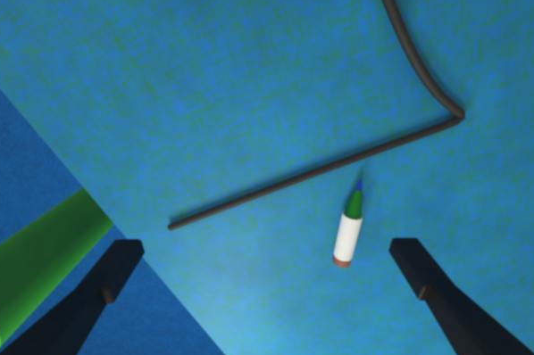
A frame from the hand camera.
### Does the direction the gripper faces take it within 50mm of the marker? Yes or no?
no

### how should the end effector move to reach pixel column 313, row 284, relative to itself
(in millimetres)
right 48, then down 145, then forward 97

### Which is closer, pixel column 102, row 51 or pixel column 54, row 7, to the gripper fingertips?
pixel column 102, row 51

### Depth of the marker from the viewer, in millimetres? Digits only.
207

